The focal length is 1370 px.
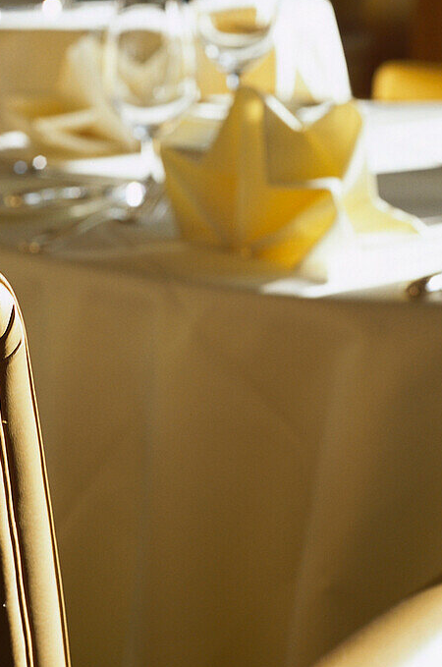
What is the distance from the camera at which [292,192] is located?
1.22m

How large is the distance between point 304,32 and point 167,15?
2.12 feet

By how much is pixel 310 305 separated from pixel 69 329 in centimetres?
26

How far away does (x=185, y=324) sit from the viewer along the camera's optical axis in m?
1.19

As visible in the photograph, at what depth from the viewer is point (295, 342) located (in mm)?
1147

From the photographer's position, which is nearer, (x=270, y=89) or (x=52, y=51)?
(x=270, y=89)

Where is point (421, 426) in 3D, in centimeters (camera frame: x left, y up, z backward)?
(-16, -8, -112)

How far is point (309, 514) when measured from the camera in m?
1.17

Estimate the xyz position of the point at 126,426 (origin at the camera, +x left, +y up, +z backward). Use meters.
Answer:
(0.09, -0.09, -1.26)

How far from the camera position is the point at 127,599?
127 centimetres

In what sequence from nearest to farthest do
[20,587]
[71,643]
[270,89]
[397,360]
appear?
[20,587] < [397,360] < [71,643] < [270,89]

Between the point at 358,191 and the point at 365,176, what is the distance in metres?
0.02

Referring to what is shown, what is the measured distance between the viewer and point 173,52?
143cm

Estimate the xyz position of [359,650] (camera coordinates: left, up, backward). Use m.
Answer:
(-0.09, -0.21, -0.89)

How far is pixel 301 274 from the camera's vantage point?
120cm

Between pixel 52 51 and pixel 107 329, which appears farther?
pixel 52 51

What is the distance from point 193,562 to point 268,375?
7.6 inches

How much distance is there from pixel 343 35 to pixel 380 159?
156 inches

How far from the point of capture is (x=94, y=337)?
125 cm

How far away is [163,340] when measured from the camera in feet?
3.97

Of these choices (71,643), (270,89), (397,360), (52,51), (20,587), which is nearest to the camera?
(20,587)

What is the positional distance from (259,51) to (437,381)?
616mm
